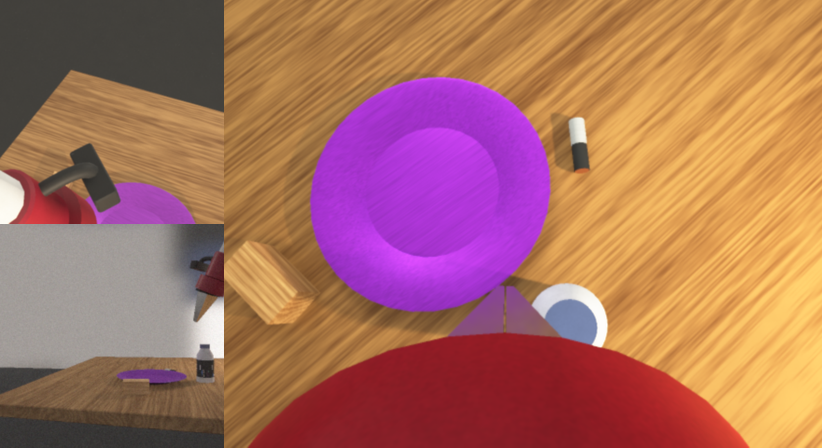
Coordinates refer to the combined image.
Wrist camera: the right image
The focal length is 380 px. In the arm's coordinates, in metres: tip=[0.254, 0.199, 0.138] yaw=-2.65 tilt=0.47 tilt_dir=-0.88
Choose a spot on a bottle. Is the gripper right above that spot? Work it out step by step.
Bottle: at (573, 313)
Spot straight below the gripper: (527, 302)
Offset right in the picture ≈ 0.032 m
Offset up in the picture ≈ -0.007 m
Picture right, in the arm's axes = (cos(yaw), sin(yaw)) = (cos(-2.65), sin(-2.65)) = (-0.882, -0.472)
Picture up, in the arm's axes = (-sin(yaw), cos(yaw)) = (0.472, -0.882)
Move = offset right * picture right + offset up * picture up = 0.032 * (-0.882, -0.472) + (-0.007) * (0.472, -0.882) = (-0.032, -0.009) m
Target = tip + move = (0.254, 0.199) + (-0.032, -0.009) = (0.222, 0.190) m
Distance to move = sqrt((-0.032)^2 + (-0.009)^2) = 0.033 m
Lined up (within 0.02 m)? 0.033 >= 0.02, so no
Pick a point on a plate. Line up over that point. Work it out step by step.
Plate: at (430, 194)
Spot straight below the gripper: (527, 302)
Offset right in the picture ≈ -0.090 m
Offset up in the picture ≈ 0.097 m
Picture right, in the arm's axes = (cos(yaw), sin(yaw)) = (cos(-2.65), sin(-2.65)) = (-0.882, -0.472)
Picture up, in the arm's axes = (-sin(yaw), cos(yaw)) = (0.472, -0.882)
Move = offset right * picture right + offset up * picture up = -0.090 * (-0.882, -0.472) + 0.097 * (0.472, -0.882) = (0.125, -0.043) m
Target = tip + move = (0.254, 0.199) + (0.125, -0.043) = (0.379, 0.156) m
Distance to move = sqrt(0.125^2 + (-0.043)^2) = 0.132 m
Already lined up (within 0.02 m)? 0.132 >= 0.02, so no
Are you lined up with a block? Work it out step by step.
Block: at (268, 283)
Spot straight below the gripper: (527, 302)
Offset right in the picture ≈ -0.213 m
Offset up in the picture ≈ 0.014 m
Picture right, in the arm's axes = (cos(yaw), sin(yaw)) = (cos(-2.65), sin(-2.65)) = (-0.882, -0.472)
Picture up, in the arm's axes = (-sin(yaw), cos(yaw)) = (0.472, -0.882)
Move = offset right * picture right + offset up * picture up = -0.213 * (-0.882, -0.472) + 0.014 * (0.472, -0.882) = (0.194, 0.088) m
Target = tip + move = (0.254, 0.199) + (0.194, 0.088) = (0.448, 0.287) m
Distance to move = sqrt(0.194^2 + 0.088^2) = 0.213 m
Lined up (within 0.02 m)? 0.213 >= 0.02, so no
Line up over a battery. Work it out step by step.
Battery: at (579, 145)
Spot straight below the gripper: (527, 302)
Offset right in the picture ≈ 0.048 m
Offset up in the picture ≈ 0.138 m
Picture right, in the arm's axes = (cos(yaw), sin(yaw)) = (cos(-2.65), sin(-2.65)) = (-0.882, -0.472)
Picture up, in the arm's axes = (-sin(yaw), cos(yaw)) = (0.472, -0.882)
Move = offset right * picture right + offset up * picture up = 0.048 * (-0.882, -0.472) + 0.138 * (0.472, -0.882) = (0.023, -0.144) m
Target = tip + move = (0.254, 0.199) + (0.023, -0.144) = (0.277, 0.055) m
Distance to move = sqrt(0.023^2 + (-0.144)^2) = 0.146 m
Already lined up (within 0.02 m)? 0.146 >= 0.02, so no
